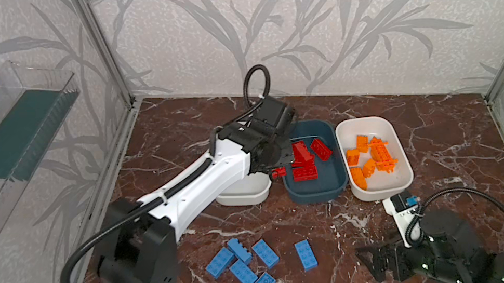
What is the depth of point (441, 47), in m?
1.136
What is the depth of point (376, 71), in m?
1.205
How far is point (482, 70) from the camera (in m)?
1.199
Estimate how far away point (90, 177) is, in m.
1.065
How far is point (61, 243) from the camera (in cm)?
93.1
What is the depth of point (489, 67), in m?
1.193
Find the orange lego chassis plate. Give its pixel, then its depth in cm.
(381, 155), 103.5 cm
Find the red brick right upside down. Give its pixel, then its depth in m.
(302, 173), 1.021 m
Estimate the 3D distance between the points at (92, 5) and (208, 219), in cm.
63.5
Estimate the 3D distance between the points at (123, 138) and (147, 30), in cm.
33.4
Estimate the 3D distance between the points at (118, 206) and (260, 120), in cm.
28.6
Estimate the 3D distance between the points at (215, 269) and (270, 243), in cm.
13.9
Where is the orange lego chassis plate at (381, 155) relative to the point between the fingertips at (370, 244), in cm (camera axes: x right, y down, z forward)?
8.4, -16.0, 27.9
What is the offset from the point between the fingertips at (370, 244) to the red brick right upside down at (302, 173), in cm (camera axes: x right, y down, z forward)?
-12.9, -11.1, 26.4
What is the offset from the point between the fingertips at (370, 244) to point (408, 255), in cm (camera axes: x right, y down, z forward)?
4.6, -1.0, -9.8
